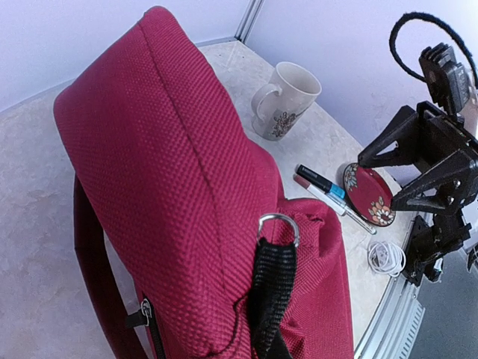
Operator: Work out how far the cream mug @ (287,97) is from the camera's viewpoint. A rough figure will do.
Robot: Roughly 43cm.
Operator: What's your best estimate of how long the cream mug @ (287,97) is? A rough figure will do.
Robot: I'd say 16cm.
